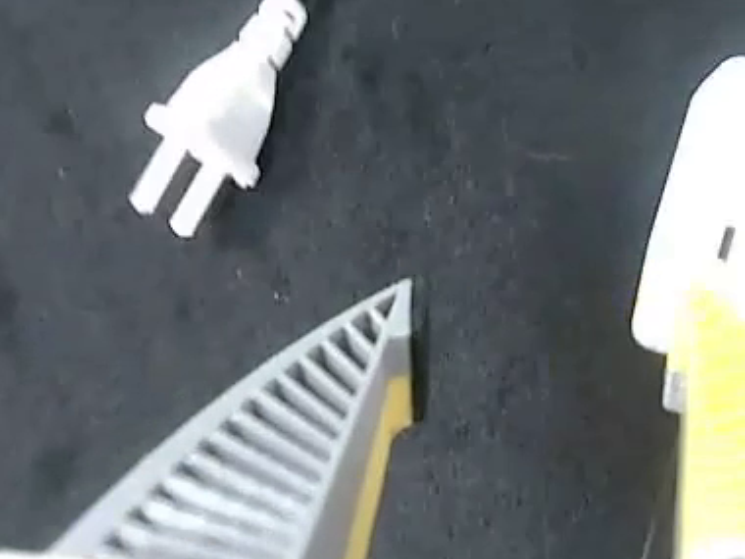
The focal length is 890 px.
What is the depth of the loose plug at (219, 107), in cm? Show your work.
Actual span ≈ 2.0 cm
Endpoints: (189, 76), (260, 150)
Span in pixels = √((260 - 189)² + (150 - 76)²) = 103 px
Depth = focal length × actual span / span in pixels = 890 × 2.0 / 103 = 17.3 cm
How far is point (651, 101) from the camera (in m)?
0.164
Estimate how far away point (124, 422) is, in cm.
17.7
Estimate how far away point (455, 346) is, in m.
0.164
